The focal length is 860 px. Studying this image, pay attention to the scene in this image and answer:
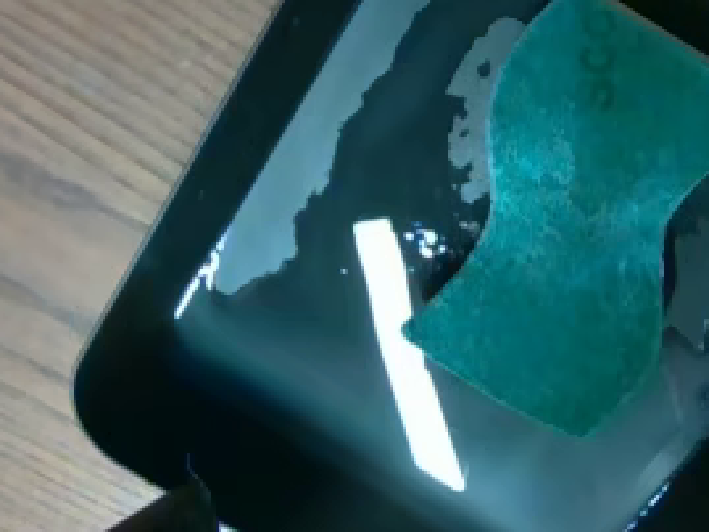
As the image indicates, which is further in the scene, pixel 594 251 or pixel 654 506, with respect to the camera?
pixel 654 506

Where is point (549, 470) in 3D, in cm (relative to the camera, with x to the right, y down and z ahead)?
(6.6, 6.9, 28.6)

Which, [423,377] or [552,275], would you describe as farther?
[423,377]

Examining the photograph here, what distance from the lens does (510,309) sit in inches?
9.43

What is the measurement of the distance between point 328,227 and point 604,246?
0.09m

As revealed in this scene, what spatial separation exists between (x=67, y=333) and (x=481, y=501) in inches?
5.91

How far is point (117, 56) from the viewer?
0.906ft

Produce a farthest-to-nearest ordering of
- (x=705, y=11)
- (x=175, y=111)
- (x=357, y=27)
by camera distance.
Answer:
(x=175, y=111)
(x=357, y=27)
(x=705, y=11)

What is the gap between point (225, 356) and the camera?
0.987ft

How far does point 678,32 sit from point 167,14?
0.495 ft

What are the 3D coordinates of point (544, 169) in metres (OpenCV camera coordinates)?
(0.051, -0.026, 0.225)

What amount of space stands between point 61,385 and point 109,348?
0.06 metres

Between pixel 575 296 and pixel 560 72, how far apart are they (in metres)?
0.06

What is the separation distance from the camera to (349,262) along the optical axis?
27.9 centimetres

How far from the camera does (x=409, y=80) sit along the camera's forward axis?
255 mm

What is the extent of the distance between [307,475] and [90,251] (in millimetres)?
102

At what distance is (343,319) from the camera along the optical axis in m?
0.29

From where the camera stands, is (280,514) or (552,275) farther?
(280,514)

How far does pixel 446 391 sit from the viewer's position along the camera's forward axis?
285 mm

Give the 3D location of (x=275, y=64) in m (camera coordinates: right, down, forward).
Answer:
(-0.020, -0.054, 0.235)

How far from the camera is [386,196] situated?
269 millimetres

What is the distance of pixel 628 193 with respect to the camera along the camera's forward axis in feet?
0.72

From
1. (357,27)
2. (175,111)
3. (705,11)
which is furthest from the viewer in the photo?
(175,111)
